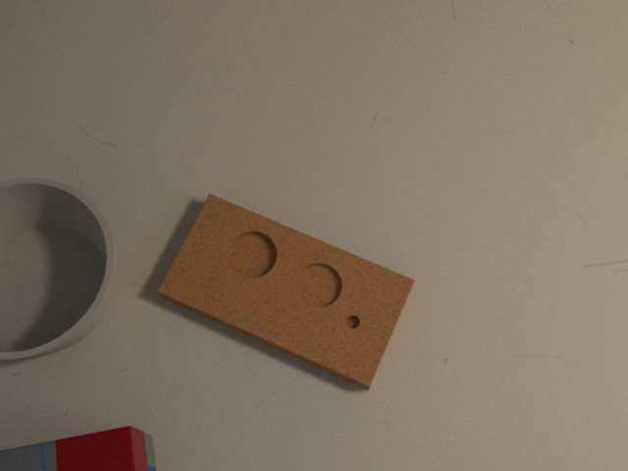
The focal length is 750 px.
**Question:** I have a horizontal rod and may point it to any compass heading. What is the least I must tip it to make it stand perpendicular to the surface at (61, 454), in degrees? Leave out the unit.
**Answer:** 90

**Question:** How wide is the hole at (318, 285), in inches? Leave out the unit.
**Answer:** 1.0

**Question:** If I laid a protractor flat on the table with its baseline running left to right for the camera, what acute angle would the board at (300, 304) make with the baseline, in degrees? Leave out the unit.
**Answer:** 24

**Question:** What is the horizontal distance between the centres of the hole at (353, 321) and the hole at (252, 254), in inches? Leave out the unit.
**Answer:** 2.7

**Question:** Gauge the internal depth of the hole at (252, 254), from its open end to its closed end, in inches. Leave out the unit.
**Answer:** 0.2

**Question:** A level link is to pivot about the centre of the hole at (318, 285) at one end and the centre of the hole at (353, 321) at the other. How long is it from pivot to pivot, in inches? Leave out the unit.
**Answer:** 1.1

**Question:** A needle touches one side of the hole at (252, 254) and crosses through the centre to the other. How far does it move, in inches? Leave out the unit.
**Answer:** 1.1

